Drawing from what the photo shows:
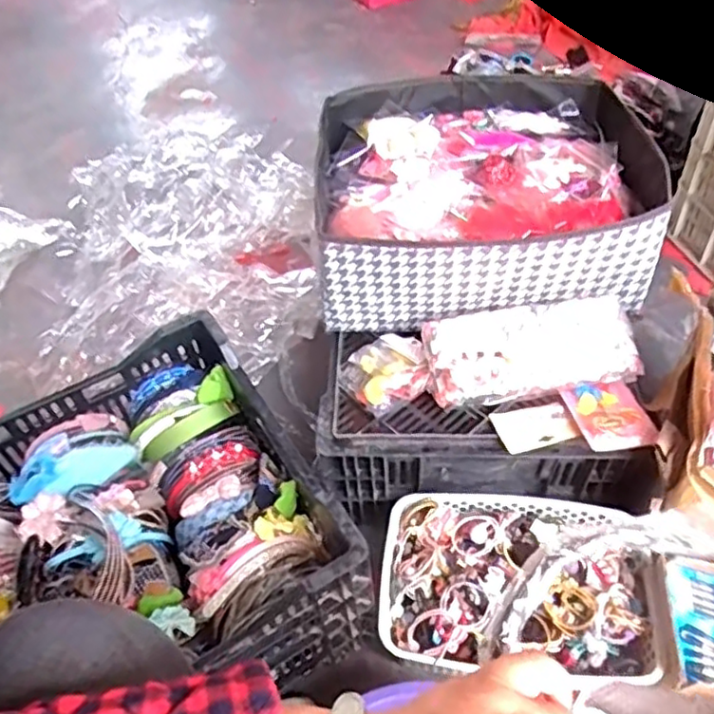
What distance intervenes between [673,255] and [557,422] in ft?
2.109

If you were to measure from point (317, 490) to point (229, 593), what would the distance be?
0.479 feet

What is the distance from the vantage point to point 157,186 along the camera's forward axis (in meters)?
1.278

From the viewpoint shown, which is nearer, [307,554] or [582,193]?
[307,554]

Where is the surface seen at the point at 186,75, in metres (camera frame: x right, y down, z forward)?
(-0.471, -0.778, 1.787)

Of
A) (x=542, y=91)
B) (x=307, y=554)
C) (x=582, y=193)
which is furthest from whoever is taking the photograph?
(x=542, y=91)

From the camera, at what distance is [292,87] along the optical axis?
180.3 cm

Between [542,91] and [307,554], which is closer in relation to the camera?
[307,554]

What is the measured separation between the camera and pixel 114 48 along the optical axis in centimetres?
198.7

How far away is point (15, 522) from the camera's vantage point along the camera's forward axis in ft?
2.504

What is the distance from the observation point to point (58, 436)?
0.801 meters

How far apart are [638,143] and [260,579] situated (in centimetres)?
68.6

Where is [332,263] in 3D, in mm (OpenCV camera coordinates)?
(-28, -107, 741)

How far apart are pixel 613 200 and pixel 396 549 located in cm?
47.7

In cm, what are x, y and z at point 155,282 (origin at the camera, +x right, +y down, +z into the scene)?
(-34.0, -12.6, 109.0)

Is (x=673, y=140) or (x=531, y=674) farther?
(x=673, y=140)

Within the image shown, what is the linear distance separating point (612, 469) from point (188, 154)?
1.089m

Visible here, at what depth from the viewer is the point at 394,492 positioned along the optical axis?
0.819 metres

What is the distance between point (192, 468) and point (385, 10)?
1.761 m

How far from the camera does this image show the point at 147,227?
3.991 feet

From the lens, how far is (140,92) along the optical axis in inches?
70.09

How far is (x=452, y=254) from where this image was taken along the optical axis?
2.325 feet

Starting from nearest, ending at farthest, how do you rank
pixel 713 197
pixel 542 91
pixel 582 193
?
pixel 582 193, pixel 542 91, pixel 713 197
